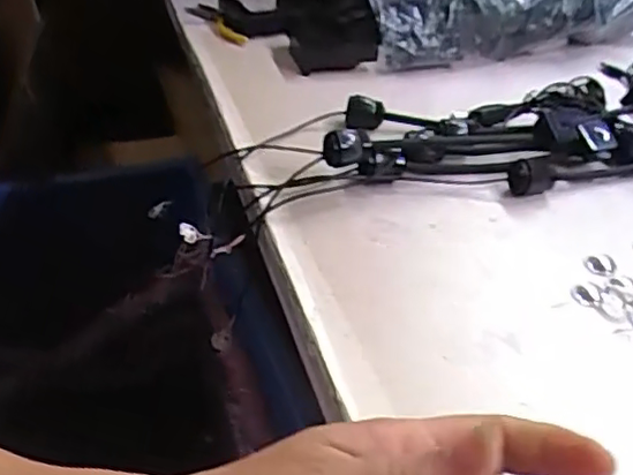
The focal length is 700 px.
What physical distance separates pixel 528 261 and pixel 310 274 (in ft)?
0.506

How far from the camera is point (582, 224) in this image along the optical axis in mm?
522

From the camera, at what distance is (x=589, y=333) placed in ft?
1.442

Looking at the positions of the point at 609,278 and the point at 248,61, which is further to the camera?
the point at 248,61

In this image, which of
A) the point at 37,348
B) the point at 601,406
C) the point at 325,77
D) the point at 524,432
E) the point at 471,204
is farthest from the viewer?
the point at 37,348

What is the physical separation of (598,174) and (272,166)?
27.0 centimetres

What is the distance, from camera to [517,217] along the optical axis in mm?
533

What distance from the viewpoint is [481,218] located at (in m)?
0.527

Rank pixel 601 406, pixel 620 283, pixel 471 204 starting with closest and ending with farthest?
pixel 601 406 → pixel 620 283 → pixel 471 204

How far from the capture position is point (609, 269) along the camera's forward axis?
1.585 ft

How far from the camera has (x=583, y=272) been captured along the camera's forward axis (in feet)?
1.588

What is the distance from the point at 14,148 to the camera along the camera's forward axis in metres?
1.115

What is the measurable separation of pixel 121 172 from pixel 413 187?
55.5 centimetres

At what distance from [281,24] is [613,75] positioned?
37.6 centimetres

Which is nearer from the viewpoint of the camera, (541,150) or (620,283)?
(620,283)

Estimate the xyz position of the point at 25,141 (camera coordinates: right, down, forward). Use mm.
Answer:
(-467, -155, 1120)

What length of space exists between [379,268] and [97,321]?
63.3 cm

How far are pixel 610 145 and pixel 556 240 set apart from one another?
0.419 feet

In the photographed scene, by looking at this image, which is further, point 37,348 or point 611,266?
point 37,348

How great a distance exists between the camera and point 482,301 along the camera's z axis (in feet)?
1.472

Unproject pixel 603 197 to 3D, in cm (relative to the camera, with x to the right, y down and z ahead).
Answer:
(23.1, -3.2, 55.6)

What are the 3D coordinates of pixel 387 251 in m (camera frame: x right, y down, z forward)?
(0.051, 0.010, 0.492)

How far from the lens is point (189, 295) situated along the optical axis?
3.137 feet
